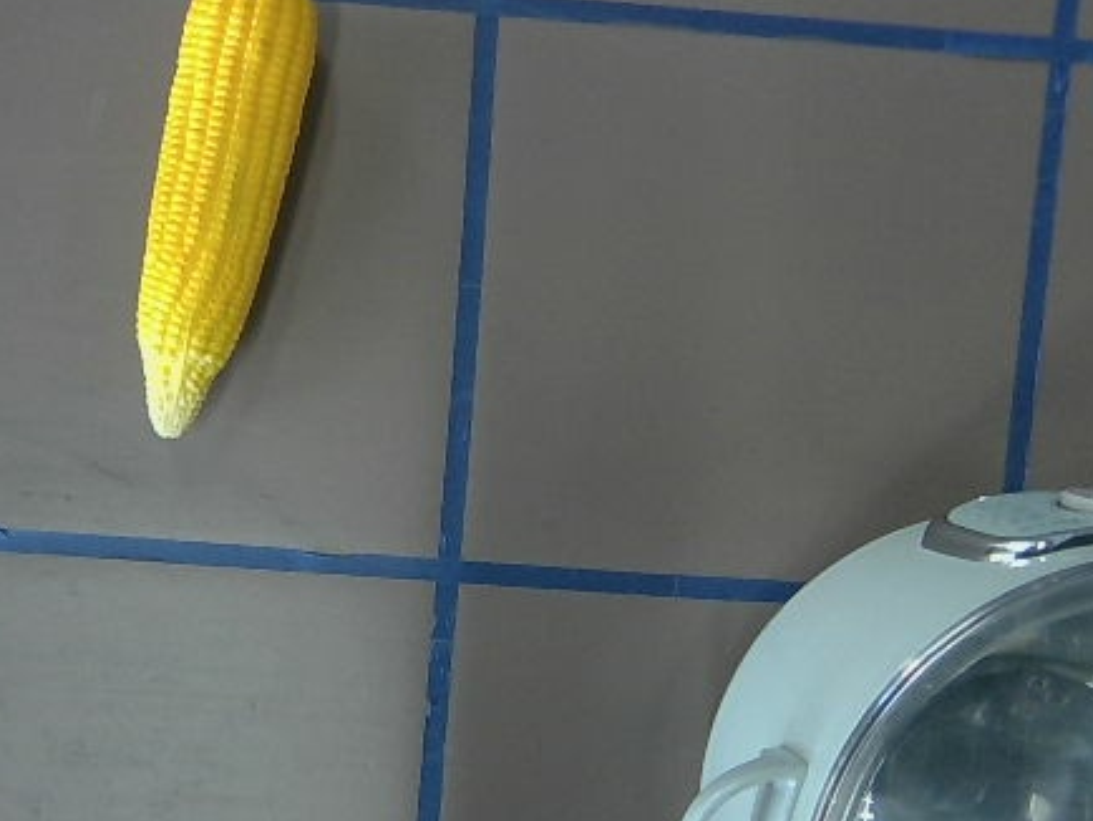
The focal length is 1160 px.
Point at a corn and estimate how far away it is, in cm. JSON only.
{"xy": [230, 180], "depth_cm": 44.6}
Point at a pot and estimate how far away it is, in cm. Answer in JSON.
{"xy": [784, 708], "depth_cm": 41.1}
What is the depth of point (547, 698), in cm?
50.1
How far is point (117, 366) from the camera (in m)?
0.489
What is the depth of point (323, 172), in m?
0.487
